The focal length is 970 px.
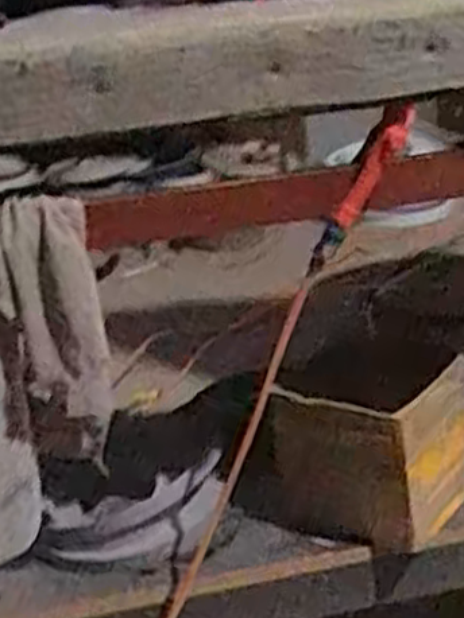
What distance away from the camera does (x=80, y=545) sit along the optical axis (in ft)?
3.922

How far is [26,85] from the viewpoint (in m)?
0.909

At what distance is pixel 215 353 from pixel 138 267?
1.630 feet

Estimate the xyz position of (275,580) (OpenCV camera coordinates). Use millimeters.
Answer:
(54, 332, 1187)

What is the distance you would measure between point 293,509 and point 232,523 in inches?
3.06

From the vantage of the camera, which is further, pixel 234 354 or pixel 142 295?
pixel 142 295

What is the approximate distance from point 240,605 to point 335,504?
0.169 meters

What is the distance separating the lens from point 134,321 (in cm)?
278.7

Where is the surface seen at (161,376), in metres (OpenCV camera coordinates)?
(-0.172, 0.167, 2.445)

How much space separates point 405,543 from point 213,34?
0.631 meters

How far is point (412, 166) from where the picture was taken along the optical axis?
98.3cm

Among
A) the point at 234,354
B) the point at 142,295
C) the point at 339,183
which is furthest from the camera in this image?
the point at 142,295

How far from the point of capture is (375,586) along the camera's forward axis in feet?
3.801

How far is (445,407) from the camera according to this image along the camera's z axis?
121.6 cm

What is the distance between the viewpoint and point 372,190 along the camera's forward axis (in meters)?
1.005

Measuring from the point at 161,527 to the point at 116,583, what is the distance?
0.083 meters

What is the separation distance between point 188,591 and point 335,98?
61.1cm

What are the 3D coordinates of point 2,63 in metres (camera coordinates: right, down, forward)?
(-0.204, -0.220, 0.897)

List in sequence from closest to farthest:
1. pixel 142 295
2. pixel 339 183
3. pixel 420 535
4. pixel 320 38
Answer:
pixel 320 38
pixel 339 183
pixel 420 535
pixel 142 295

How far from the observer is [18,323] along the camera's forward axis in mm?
1007

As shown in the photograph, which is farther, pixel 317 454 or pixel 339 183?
pixel 317 454

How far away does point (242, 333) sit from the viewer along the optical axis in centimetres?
250.8

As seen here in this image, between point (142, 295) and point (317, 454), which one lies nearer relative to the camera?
point (317, 454)
